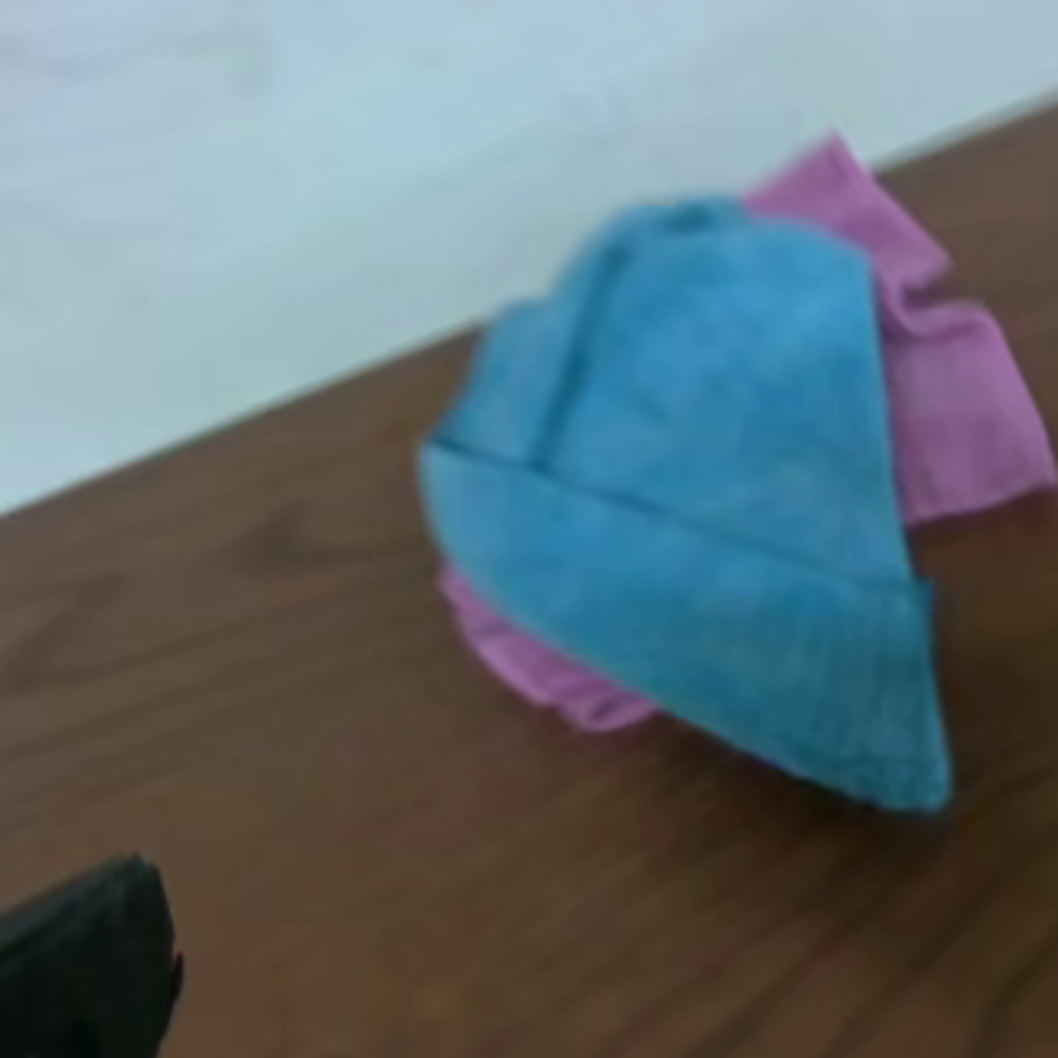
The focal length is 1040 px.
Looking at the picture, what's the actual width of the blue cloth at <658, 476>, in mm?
Approx. 135 millimetres.
